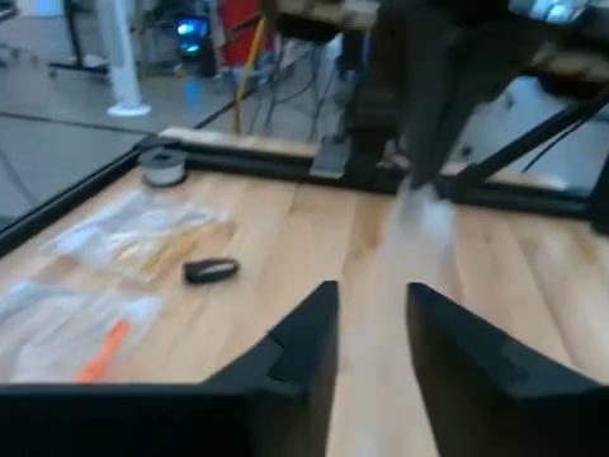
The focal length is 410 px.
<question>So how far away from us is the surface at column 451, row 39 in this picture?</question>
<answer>Approx. 0.178 m</answer>
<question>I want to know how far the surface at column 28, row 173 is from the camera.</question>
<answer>Approx. 2.420 m</answer>
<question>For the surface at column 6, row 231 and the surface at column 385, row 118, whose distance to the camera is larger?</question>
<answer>The surface at column 385, row 118</answer>
